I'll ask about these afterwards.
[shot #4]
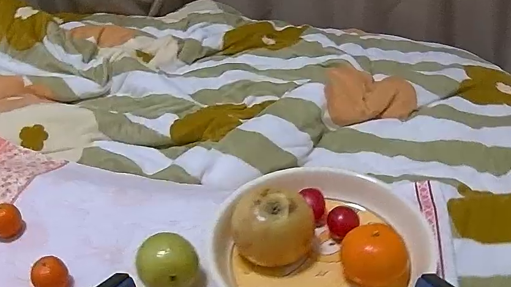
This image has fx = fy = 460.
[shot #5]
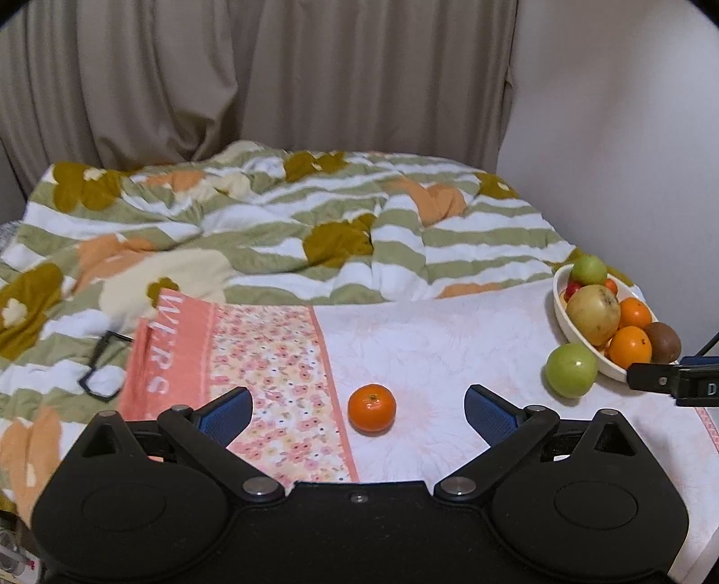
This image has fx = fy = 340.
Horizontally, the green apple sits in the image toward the right.
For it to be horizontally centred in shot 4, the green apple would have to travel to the right.
